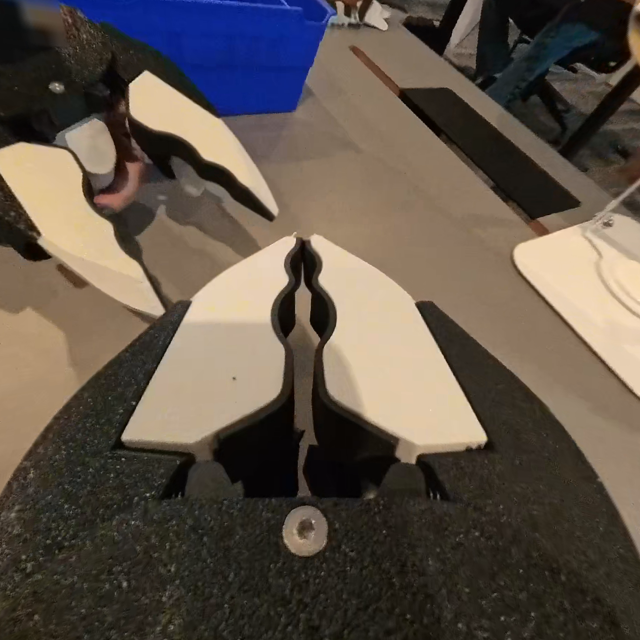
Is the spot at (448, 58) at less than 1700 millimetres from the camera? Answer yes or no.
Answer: no
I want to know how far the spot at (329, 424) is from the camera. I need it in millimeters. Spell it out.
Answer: seventy-four millimetres
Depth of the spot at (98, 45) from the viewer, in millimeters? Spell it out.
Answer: one hundred fifty-three millimetres
